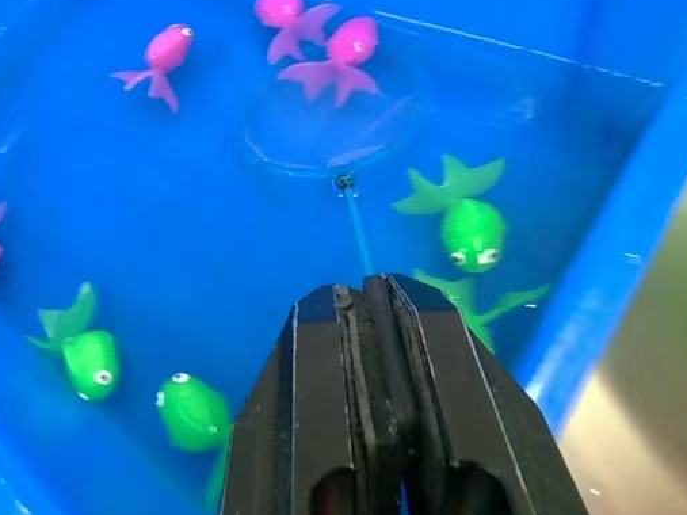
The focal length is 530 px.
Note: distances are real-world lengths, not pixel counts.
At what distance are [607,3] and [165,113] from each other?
16.3cm

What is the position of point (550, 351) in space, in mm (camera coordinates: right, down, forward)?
(34, 16, 88)

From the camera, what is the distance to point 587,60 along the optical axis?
174mm

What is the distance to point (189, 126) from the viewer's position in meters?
0.210

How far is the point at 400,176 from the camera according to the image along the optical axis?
0.596 feet

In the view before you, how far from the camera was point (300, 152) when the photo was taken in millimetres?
194

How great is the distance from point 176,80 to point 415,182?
0.116 meters

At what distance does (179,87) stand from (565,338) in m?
0.189

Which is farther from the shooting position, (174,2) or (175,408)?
(174,2)

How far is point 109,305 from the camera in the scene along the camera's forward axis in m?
0.180

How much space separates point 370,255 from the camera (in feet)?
0.558

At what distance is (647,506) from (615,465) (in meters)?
0.011

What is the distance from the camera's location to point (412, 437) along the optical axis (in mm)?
62

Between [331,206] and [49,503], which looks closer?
[49,503]

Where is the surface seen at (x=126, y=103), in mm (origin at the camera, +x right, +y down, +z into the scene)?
(-93, -66, 223)

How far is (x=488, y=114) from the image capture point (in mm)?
186
